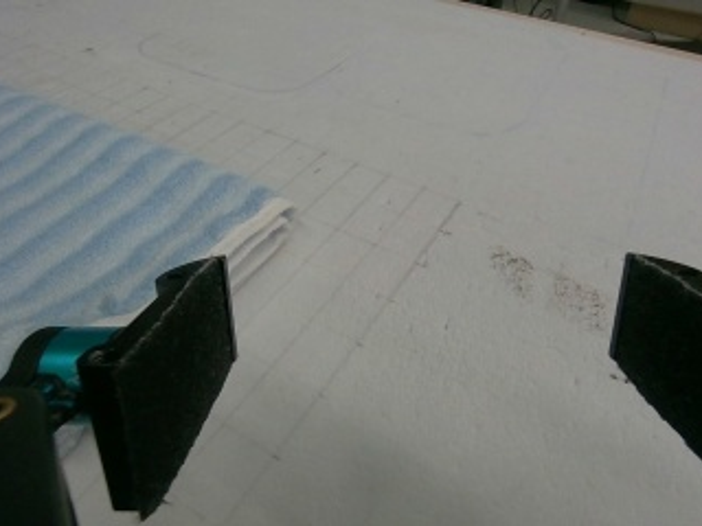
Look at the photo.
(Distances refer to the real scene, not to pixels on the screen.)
Pixel (314, 47) and pixel (637, 410) sit about 0.313 m from each other.
The range from the camera to pixel (411, 150) is 0.258 m.
From where the picture was taken, pixel (637, 410) is about 0.152 m away.
